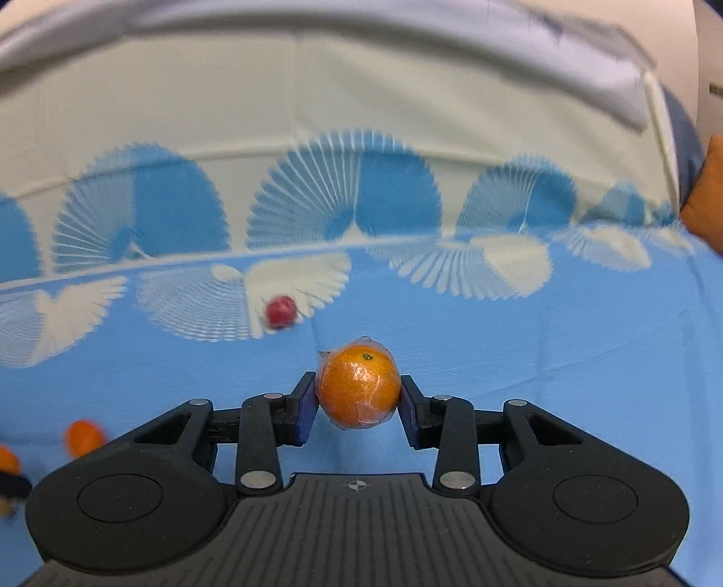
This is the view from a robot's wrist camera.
[request] When the red fruit at x=282, y=308 is the comparison point, does the orange fruit at x=360, y=384 sit farther from the camera or closer to it?
[reply] Closer
[request] With an aperture of 1 centimetre, is the gripper too narrow for the orange fruit at x=360, y=384? Yes or no?
[reply] Yes
[request] For grasp planning: is the width of the red fruit at x=282, y=308 less than 5 centimetres? Yes or no?
[reply] Yes
